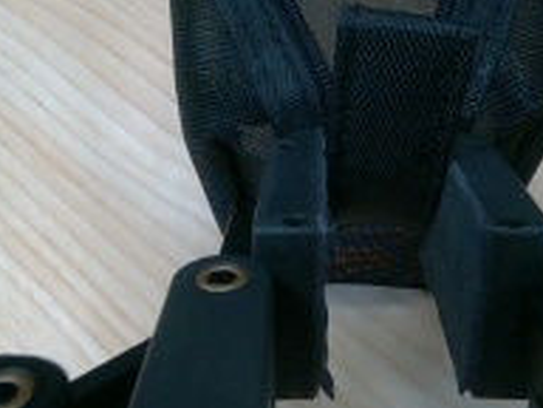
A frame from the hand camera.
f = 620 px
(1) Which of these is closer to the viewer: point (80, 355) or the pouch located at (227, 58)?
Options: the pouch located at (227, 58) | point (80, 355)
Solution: the pouch located at (227, 58)
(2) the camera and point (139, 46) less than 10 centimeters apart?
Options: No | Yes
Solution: No
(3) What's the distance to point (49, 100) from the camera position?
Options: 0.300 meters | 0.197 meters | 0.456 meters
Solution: 0.197 meters
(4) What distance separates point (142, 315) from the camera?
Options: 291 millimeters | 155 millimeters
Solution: 155 millimeters
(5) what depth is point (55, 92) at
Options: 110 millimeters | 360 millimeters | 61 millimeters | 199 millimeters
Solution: 199 millimeters
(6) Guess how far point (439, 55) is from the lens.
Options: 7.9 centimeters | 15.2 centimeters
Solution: 7.9 centimeters
